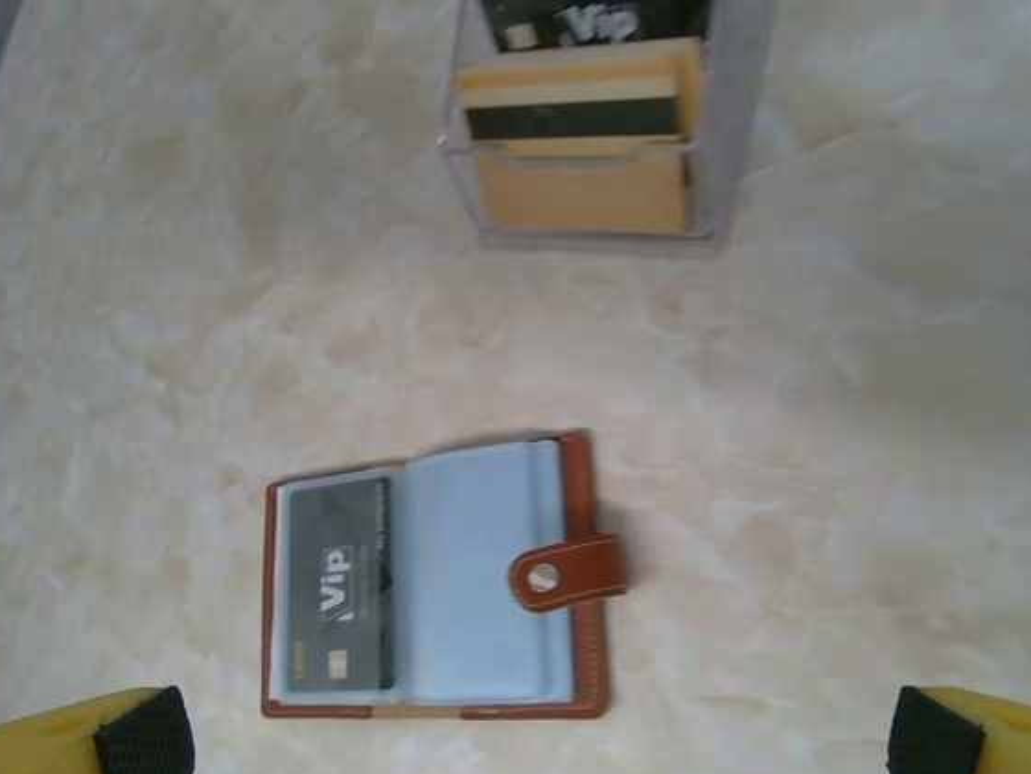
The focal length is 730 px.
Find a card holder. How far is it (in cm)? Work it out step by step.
Location: (461, 575)
Edge pixels: (443, 454), (443, 717)
Size in the image = 717 - 454 = 263 px
Physical size ≈ 10.2 cm
Distance from the camera = focal length * physical size / size in the image = 730 * 10.2 / 263 = 28.3 cm
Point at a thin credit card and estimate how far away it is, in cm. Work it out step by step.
Location: (339, 524)
Edge pixels: (337, 483), (339, 690)
Size in the image = sqrt((339 - 337)^2 + (690 - 483)^2) = 207 px
Physical size ≈ 8.5 cm
Distance from the camera = focal length * physical size / size in the image = 730 * 8.5 / 207 = 30.0 cm
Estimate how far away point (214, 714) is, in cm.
33.1
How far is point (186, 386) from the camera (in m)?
0.382
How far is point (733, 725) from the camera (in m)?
0.237
